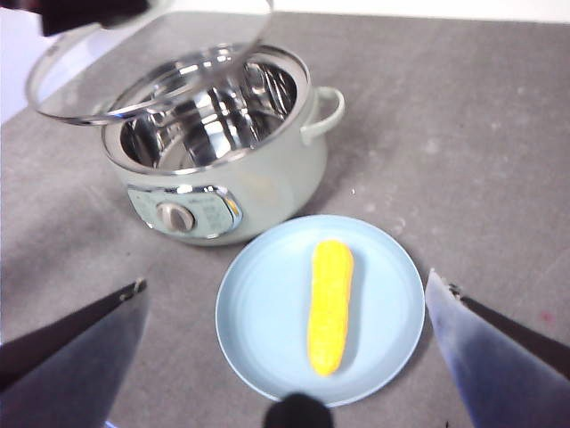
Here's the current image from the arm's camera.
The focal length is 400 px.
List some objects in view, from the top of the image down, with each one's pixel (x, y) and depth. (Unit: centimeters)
yellow toy corn: [332, 260]; 39.0 cm
light blue plate: [263, 301]; 41.3 cm

